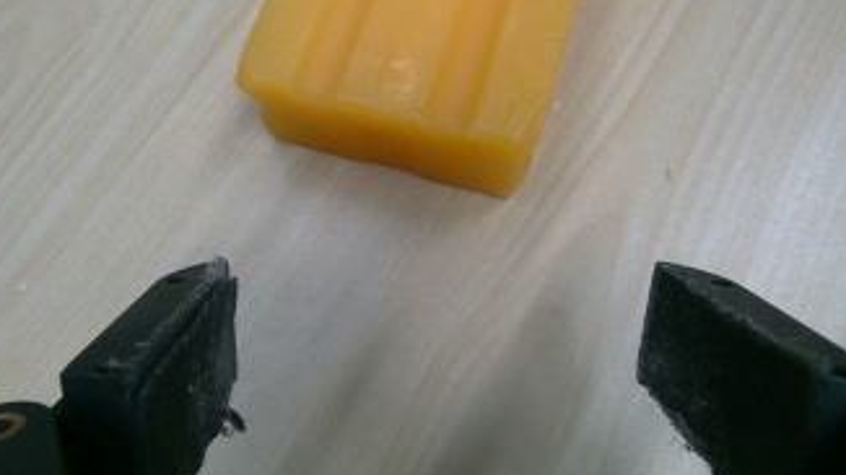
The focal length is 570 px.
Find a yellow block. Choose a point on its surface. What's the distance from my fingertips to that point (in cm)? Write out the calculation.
Where the fingertips would meet: pixel (437, 297), depth ≈ 11.4 cm
Yellow block: pixel (406, 48), depth ≈ 12.7 cm
Ahead = object depth - fingertip depth = 12.7 - 11.4 = 1.3 cm
Right of the fingertips ≈ -0.6 cm
Down from the fingertips ≈ -5.5 cm
Straight-line distance = √(ahead² + right² + down²) = √(1.3² + (-0.6)² + (-5.5)²) = 5.7 cm
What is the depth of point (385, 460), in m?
0.132
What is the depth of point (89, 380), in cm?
6.3
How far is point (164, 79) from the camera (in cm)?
16.7
